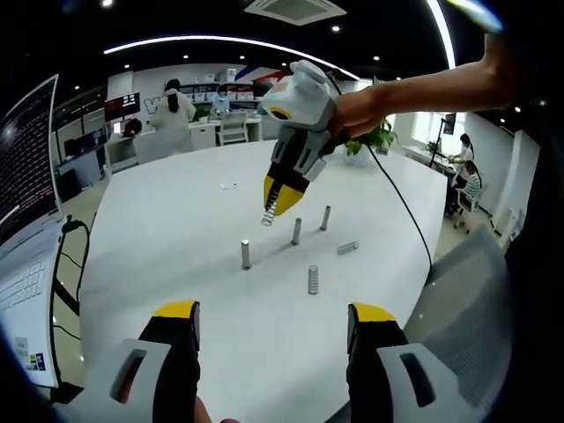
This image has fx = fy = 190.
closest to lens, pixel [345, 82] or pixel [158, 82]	pixel [158, 82]
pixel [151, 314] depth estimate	206 mm
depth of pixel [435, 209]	564 mm
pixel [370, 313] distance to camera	86 mm
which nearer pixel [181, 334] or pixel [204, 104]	pixel [181, 334]
